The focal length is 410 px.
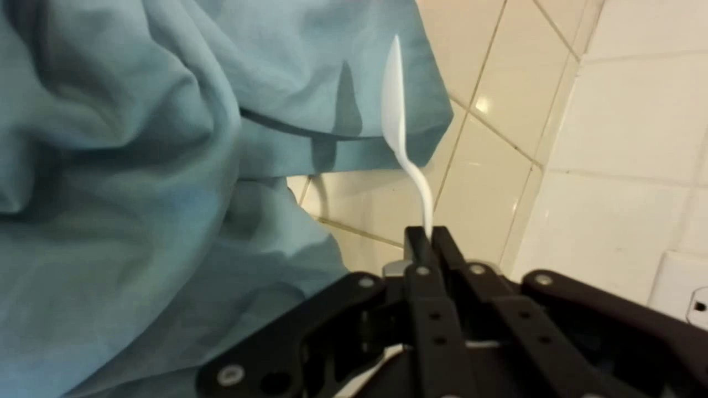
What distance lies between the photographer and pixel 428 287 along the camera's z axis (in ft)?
0.384

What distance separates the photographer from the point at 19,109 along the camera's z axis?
0.092m

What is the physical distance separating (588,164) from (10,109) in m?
0.406

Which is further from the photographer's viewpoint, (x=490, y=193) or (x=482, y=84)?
(x=490, y=193)

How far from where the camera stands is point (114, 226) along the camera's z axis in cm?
12.3

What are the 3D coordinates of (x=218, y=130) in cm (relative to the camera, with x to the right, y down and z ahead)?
(-4.3, -2.2, 12.5)

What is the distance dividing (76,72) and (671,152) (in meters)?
0.396

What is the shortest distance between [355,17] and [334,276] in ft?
0.405

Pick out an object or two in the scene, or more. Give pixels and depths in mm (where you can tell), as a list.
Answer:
- counter (481, 177): 336 mm
- smooth white spoon (393, 104)
- white wall outlet (700, 307)

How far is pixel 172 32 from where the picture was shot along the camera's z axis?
116 mm

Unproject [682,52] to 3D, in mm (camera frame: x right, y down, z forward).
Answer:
(277, -128, 347)

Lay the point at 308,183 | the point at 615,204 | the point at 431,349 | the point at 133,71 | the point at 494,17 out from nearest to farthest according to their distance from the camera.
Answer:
the point at 431,349, the point at 133,71, the point at 308,183, the point at 494,17, the point at 615,204

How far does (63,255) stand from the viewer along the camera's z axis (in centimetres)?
11.3

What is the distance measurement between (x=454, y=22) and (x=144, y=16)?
0.225m

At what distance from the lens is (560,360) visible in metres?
0.080

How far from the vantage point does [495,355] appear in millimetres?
93

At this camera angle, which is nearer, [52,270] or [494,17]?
[52,270]

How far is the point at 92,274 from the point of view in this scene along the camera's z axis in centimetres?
11.6
